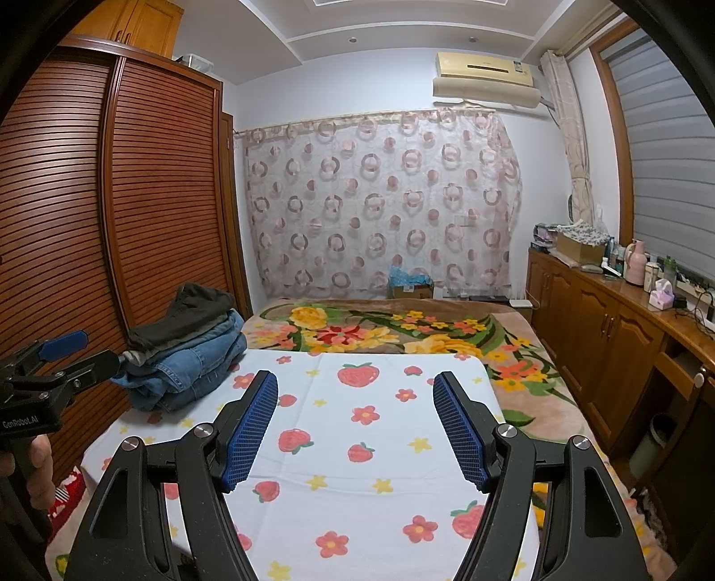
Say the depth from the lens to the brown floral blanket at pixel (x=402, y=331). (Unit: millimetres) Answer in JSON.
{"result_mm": 1343}
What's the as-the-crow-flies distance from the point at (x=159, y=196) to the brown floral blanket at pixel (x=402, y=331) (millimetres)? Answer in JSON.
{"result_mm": 1241}
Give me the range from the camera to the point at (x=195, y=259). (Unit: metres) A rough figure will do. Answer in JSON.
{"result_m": 1.13}
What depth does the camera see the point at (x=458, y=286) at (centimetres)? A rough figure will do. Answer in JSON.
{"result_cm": 217}
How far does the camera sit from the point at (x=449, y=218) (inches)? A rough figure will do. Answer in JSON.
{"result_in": 80}
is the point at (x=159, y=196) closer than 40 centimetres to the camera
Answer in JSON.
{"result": false}
